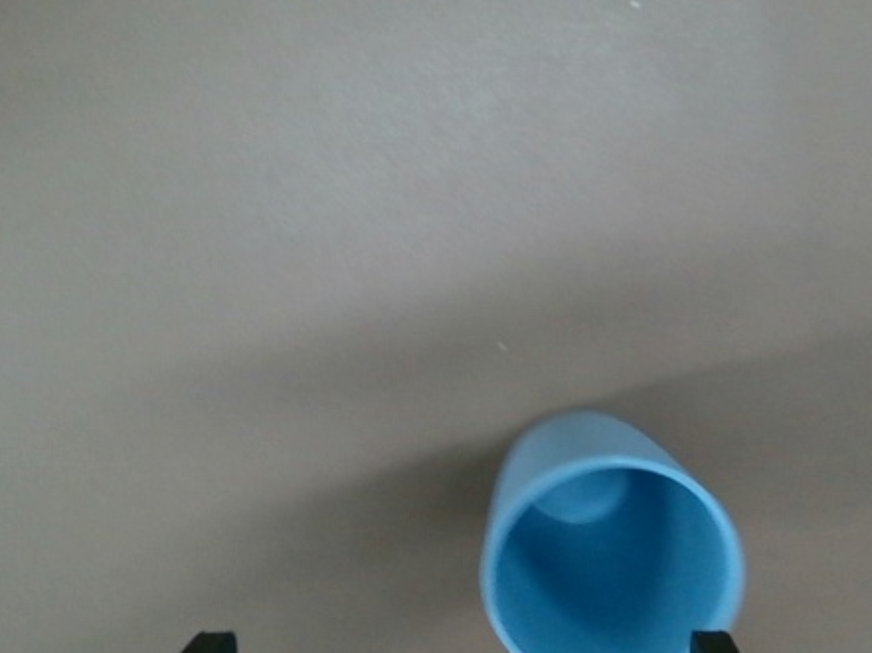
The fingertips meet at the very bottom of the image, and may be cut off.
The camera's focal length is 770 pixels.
Prompt: How far forward is the blue cup, measured from the fingertips along where the gripper points? [centimetres]
Response: 14.9

Prompt: Camera view: the blue cup left or right of the gripper?
Response: right

